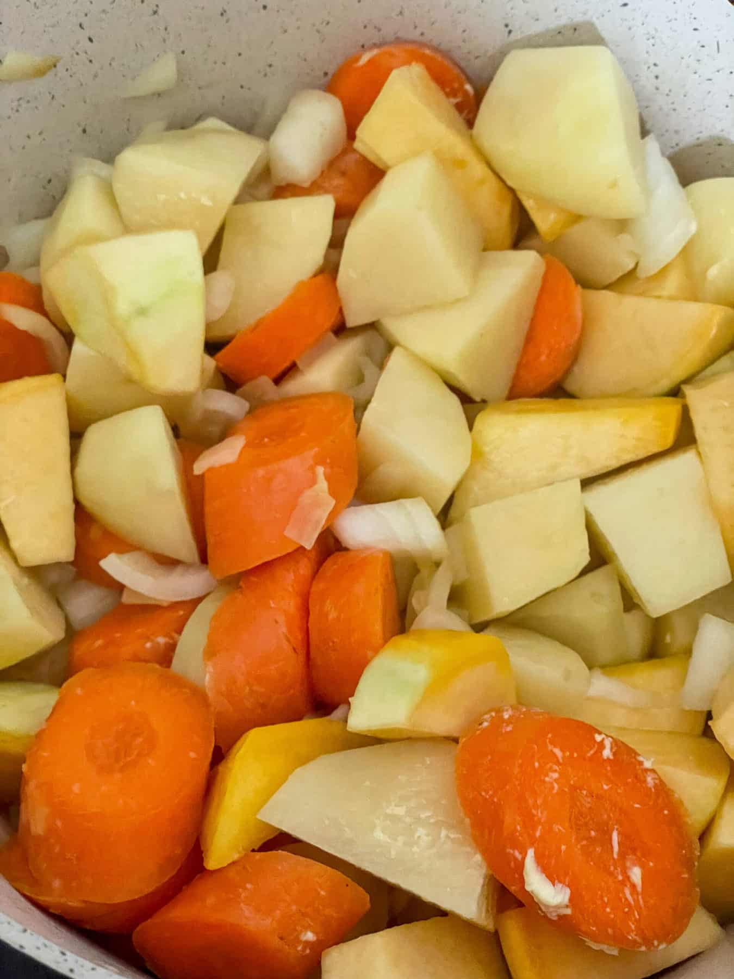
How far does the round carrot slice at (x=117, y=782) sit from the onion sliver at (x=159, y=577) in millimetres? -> 41 mm
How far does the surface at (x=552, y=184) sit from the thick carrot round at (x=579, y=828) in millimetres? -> 111 mm
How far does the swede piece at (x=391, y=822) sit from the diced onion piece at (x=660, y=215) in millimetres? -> 117 mm
